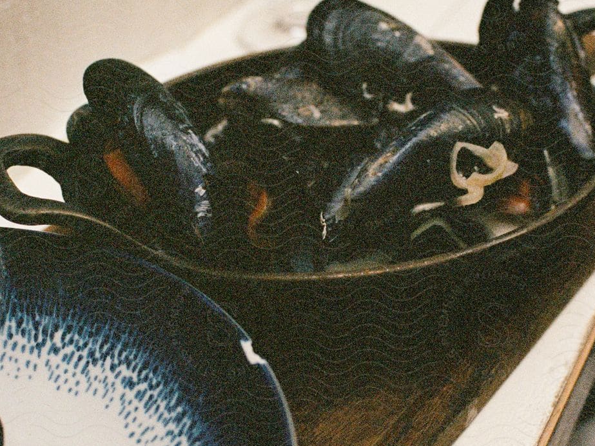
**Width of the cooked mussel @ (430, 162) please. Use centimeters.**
3.0 cm

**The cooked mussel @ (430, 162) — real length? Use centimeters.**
7.5 cm

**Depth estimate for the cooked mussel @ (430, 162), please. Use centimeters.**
42.2 cm

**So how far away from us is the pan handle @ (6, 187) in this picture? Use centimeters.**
40.1 cm

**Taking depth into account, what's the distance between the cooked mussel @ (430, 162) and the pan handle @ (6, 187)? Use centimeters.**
13.5 cm

